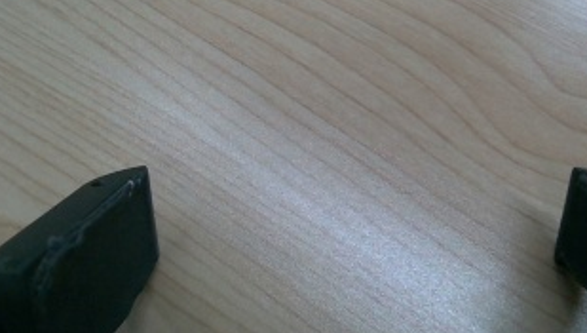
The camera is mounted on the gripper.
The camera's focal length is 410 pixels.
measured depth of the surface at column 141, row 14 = 5.3 in
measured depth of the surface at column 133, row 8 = 5.3 in
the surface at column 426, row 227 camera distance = 3.9 in
